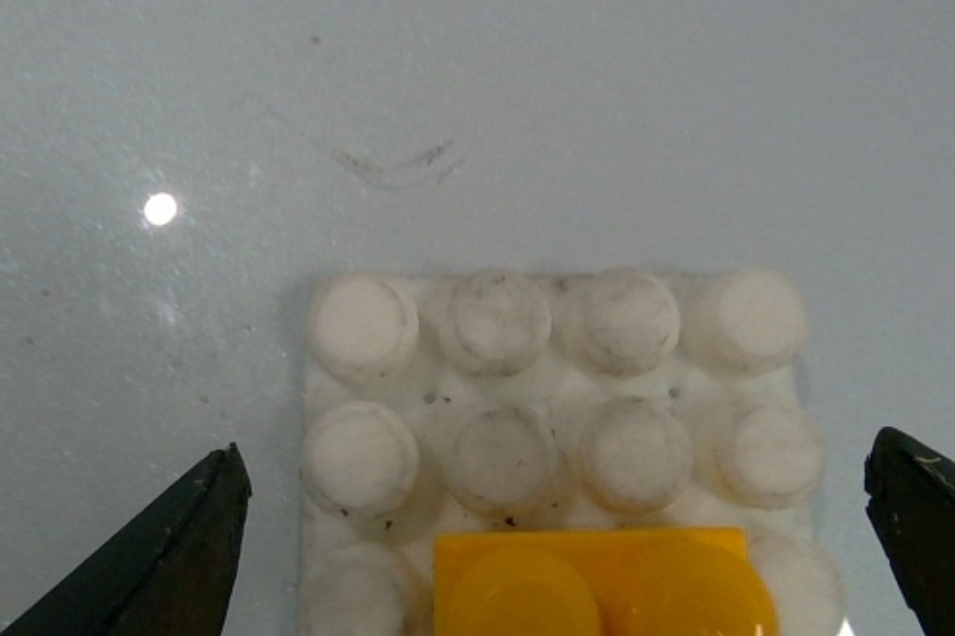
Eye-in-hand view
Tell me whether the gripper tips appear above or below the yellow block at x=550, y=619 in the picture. The gripper tips appear above the yellow block at x=550, y=619 in the picture.
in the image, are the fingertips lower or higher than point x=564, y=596 In the image, the fingertips appear higher than point x=564, y=596.
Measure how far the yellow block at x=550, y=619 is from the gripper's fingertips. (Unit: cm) My estimate: 3.2 cm.
